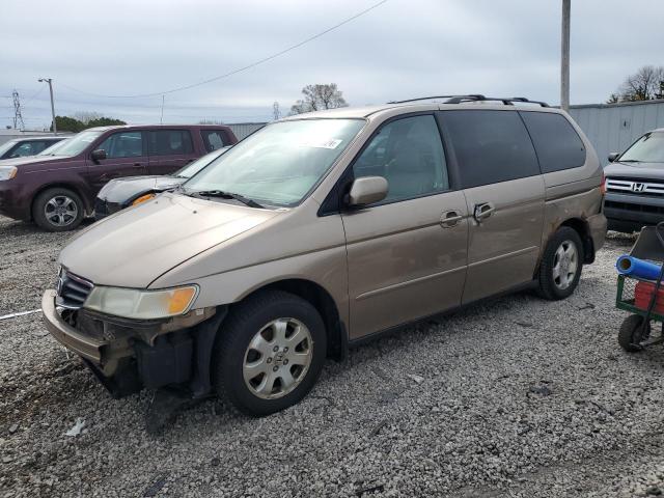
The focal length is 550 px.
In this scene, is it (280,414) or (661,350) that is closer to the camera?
(280,414)

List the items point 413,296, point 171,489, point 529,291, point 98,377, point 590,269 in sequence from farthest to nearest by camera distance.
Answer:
point 590,269, point 529,291, point 413,296, point 98,377, point 171,489

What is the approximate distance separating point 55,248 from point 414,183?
6492mm

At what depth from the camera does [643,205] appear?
288 inches

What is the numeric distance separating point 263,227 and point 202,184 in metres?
1.13

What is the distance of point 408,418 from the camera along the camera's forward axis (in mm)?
3152

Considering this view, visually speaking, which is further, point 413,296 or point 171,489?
point 413,296

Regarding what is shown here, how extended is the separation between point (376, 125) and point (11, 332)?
11.4 feet

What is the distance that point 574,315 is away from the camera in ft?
15.6

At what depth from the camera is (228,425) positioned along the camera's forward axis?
3.14 m

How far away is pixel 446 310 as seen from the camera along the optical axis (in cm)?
408

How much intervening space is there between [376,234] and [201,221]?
1072mm

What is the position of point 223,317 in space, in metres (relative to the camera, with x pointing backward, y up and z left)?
(-2.93, -0.37, 0.57)

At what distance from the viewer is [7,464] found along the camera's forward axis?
9.35ft

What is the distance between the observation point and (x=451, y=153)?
406 cm

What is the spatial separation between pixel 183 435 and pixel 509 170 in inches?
124

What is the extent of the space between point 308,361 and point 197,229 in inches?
39.7

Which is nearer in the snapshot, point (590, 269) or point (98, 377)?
point (98, 377)

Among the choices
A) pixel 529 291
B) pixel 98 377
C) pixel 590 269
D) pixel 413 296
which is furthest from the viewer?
pixel 590 269

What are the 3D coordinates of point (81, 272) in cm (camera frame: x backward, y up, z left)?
(-305, -13, 139)

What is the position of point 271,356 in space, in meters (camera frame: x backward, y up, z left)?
(-3.10, -0.60, 0.34)

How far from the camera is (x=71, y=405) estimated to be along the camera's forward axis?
341 centimetres

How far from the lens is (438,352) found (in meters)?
4.04
